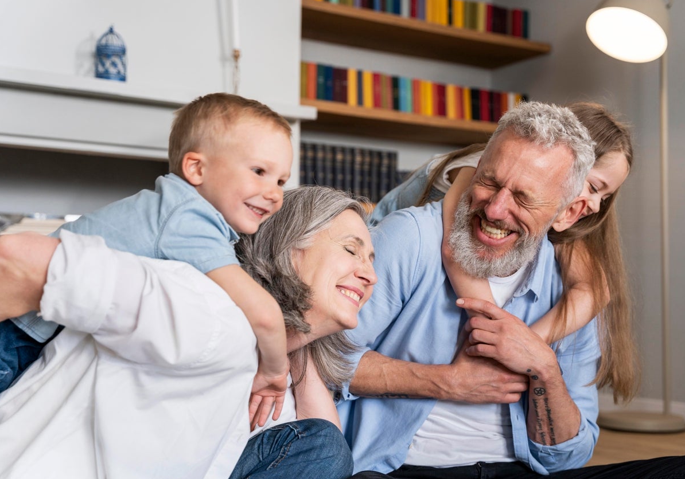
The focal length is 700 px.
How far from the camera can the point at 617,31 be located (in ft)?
10.2

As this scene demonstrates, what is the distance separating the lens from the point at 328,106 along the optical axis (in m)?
3.61

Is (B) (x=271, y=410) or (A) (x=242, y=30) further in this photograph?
(A) (x=242, y=30)

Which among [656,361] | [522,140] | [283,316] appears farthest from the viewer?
[656,361]

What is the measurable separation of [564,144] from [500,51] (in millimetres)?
2981

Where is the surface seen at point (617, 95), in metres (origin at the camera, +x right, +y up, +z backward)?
(1.53, 0.80, -3.90)

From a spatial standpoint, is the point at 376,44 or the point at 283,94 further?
the point at 376,44

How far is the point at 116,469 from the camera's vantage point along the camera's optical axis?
0.86m

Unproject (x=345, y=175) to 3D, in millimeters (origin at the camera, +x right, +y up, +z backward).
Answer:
(14, 348, -3779)

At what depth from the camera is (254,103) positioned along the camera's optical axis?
3.91 feet

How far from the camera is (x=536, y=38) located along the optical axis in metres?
4.41

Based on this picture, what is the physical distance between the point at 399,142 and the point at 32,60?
2257mm

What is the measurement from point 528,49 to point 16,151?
2.90 metres

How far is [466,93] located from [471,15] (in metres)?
0.47

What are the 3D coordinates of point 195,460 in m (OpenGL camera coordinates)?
(-0.19, -0.29, -0.91)

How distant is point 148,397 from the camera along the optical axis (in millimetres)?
883

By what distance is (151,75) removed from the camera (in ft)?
9.43

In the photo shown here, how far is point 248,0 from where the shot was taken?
306 cm

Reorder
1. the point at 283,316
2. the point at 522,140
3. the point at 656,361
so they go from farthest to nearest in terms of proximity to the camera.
the point at 656,361 > the point at 522,140 > the point at 283,316

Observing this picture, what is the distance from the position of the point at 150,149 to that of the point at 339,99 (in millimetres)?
1345

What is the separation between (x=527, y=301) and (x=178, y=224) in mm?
876

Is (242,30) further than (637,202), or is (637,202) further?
(637,202)

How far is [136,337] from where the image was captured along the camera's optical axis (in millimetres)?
833
